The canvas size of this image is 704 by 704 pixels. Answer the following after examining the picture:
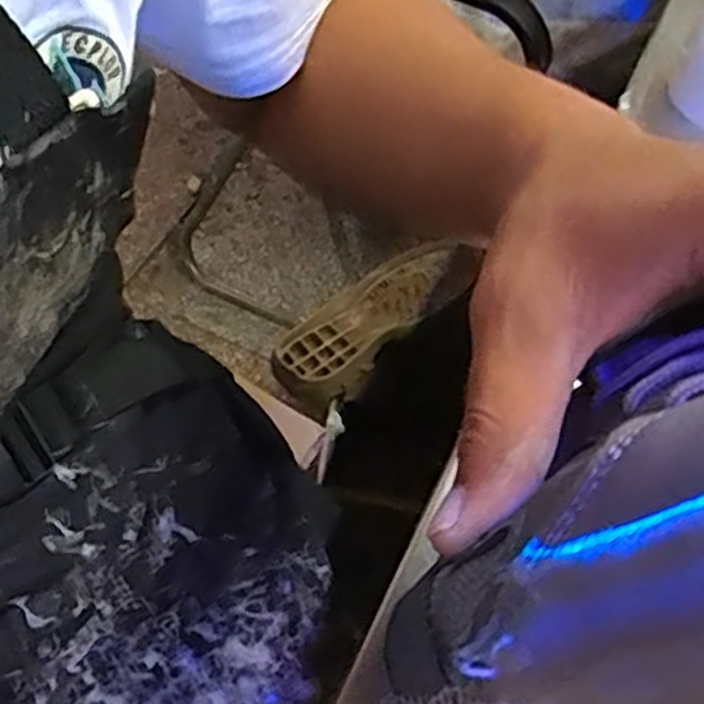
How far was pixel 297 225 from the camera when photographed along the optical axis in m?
1.425

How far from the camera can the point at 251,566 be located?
413mm

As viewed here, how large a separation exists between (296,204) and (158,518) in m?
1.092

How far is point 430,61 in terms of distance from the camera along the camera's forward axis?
0.326m

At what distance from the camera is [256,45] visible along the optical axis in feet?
1.101

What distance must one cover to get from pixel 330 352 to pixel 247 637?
1.427 feet

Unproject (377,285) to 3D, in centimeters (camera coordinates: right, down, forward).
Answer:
(2.4, -6.7, 85.5)

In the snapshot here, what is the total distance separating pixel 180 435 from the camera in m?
0.429

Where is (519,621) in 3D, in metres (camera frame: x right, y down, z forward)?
(0.023, 0.038, 0.113)

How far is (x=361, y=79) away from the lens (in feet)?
1.123

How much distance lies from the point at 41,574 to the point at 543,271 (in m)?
0.244

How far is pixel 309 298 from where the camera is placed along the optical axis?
1.329m

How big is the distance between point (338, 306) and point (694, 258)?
0.667 m

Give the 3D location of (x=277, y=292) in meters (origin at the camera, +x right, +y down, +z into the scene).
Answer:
(-0.127, -0.095, 1.328)

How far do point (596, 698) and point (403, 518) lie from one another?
2.364 ft

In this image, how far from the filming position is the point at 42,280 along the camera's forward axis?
235 mm

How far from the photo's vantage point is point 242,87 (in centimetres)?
35.3

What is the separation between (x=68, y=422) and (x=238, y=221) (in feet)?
3.593
